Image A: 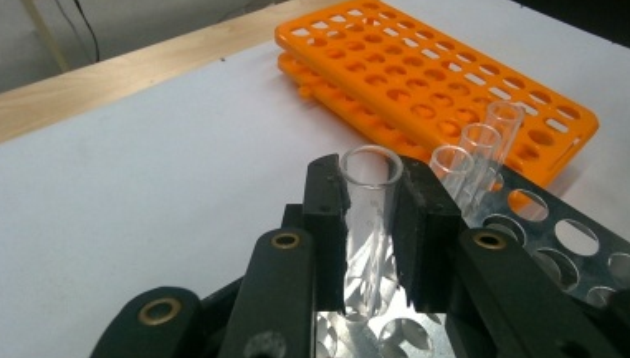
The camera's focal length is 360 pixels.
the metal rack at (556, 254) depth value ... 14.8 centimeters
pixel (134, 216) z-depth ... 24.0 centimeters
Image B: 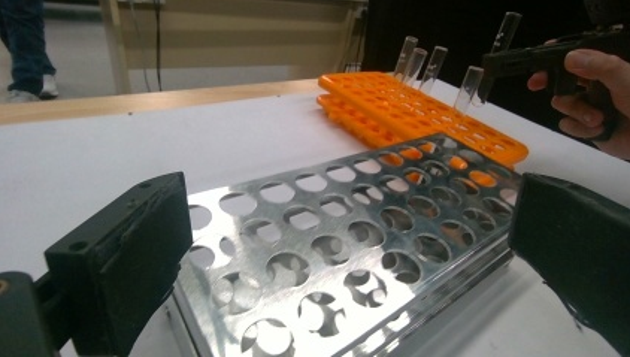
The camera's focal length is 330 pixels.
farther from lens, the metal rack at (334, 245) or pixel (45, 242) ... pixel (45, 242)
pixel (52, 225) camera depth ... 22.3 centimeters
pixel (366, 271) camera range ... 14.3 centimeters
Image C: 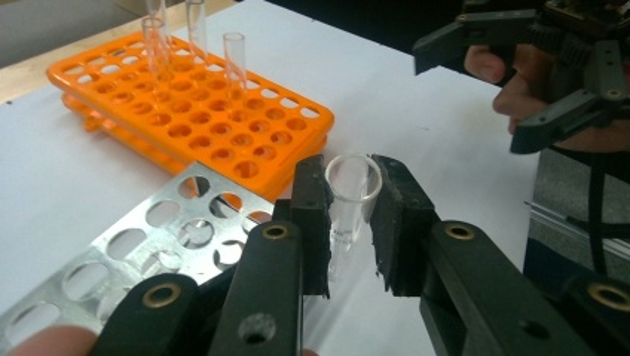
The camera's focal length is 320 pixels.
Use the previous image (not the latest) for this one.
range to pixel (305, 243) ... 15.0 centimeters
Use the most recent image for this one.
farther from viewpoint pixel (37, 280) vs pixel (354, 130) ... pixel (354, 130)
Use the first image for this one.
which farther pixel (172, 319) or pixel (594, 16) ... pixel (594, 16)
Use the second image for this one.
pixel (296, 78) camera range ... 183.3 centimeters
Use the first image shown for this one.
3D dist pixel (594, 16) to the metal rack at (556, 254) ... 75.1 centimeters
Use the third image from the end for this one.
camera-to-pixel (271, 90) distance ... 33.3 centimeters
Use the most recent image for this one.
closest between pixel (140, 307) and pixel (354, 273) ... pixel (140, 307)
